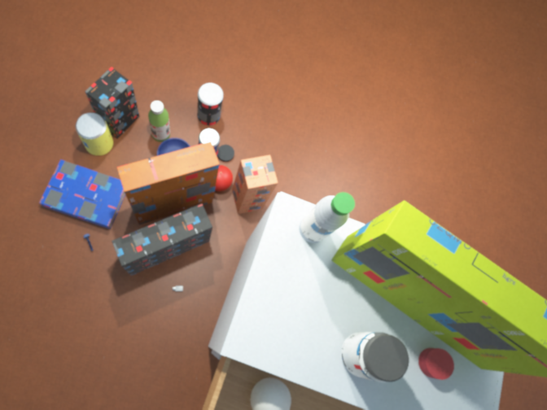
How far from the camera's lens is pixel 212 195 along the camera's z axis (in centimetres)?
107.1

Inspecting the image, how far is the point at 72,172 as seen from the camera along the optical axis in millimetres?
1054

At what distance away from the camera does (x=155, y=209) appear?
100.4cm

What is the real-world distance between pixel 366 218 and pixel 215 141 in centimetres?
47.8

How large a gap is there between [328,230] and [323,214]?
36mm

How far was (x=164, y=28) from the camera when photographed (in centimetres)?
126.4

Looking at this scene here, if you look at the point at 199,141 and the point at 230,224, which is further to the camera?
the point at 230,224

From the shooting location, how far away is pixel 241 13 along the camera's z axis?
1331 mm

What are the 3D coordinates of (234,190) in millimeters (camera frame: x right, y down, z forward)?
(-102, -38, 1111)

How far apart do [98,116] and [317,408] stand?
0.82 m

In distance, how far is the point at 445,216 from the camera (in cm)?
125.7

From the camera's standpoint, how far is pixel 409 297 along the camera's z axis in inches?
25.39

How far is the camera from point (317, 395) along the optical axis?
2.547 ft

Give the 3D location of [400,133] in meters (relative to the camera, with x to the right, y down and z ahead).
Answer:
(0.383, -0.215, 1.311)

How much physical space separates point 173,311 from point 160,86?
2.084 ft

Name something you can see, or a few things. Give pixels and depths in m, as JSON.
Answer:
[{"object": "book", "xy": [84, 194], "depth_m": 1.044}, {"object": "jar", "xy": [375, 356], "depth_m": 0.587}, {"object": "box", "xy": [170, 182], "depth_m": 0.871}]

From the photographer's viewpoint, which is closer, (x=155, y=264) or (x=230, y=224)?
(x=155, y=264)

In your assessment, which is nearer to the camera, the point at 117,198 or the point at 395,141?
the point at 117,198
